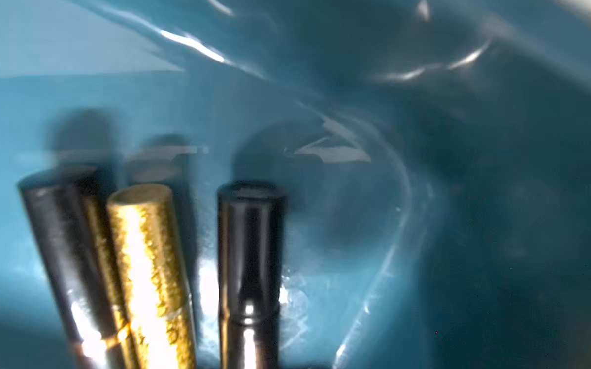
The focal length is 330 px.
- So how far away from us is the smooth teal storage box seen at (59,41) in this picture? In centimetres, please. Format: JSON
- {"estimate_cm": 8.2}
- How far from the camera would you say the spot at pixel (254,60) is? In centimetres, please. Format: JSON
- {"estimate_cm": 8.8}
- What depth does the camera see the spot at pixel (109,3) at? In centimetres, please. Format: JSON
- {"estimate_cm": 8.1}
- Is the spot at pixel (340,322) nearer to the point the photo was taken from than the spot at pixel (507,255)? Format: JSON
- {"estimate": false}
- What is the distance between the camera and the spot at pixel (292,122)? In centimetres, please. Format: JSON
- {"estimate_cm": 9.6}
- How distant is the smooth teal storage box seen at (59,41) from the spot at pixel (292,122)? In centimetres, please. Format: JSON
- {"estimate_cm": 6.4}
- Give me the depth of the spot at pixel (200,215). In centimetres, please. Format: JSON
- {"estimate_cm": 10.2}
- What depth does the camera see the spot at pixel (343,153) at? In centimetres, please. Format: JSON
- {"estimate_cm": 10.0}
